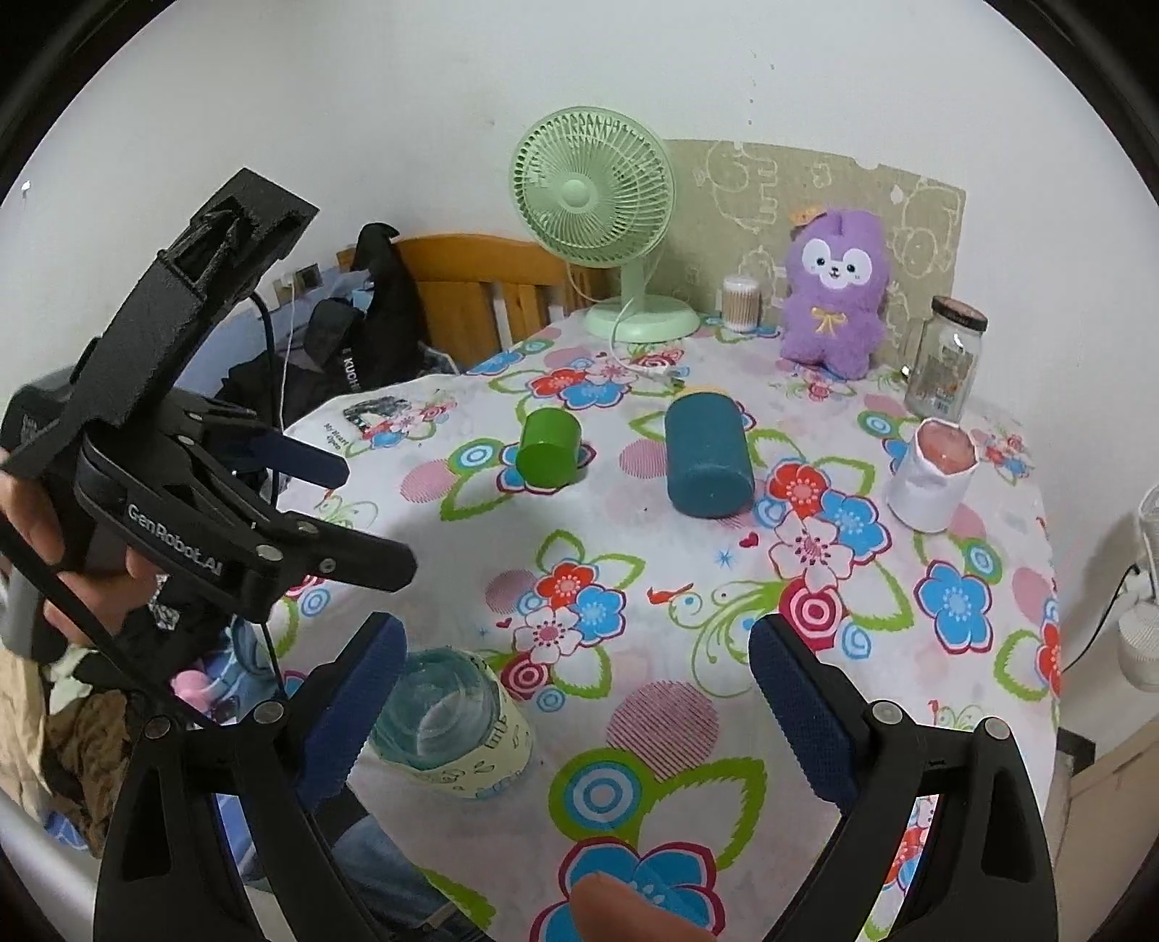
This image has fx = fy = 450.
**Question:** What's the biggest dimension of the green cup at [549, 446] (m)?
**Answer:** 0.067

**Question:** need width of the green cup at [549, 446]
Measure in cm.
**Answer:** 4.6

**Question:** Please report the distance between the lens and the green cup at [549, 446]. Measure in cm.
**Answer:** 34.2

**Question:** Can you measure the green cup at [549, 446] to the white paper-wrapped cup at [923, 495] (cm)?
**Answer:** 29.9

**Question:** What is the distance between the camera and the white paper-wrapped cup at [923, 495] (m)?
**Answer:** 0.266

